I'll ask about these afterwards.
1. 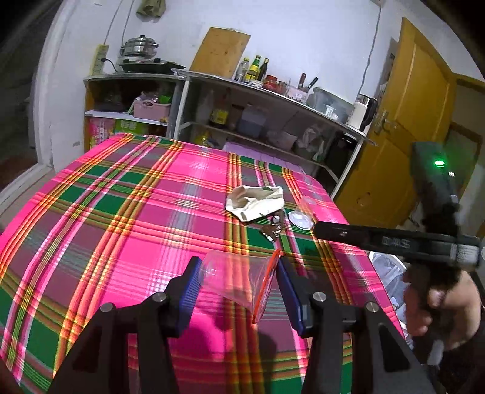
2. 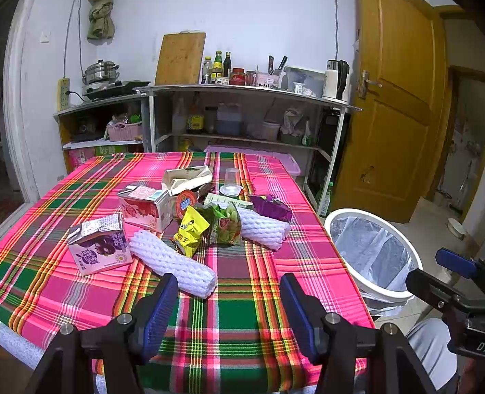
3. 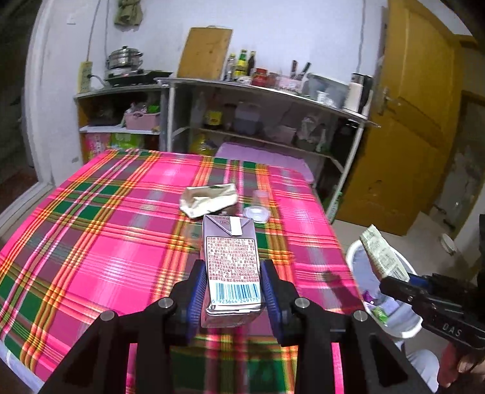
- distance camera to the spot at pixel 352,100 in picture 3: 820 mm.
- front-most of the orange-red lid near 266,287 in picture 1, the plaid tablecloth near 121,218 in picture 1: The orange-red lid.
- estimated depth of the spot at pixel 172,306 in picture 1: 70 mm.
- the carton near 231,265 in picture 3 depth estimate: 113 mm.
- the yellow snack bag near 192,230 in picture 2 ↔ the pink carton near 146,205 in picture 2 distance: 80 mm.
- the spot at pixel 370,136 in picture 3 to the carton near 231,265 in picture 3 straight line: 1245 mm.
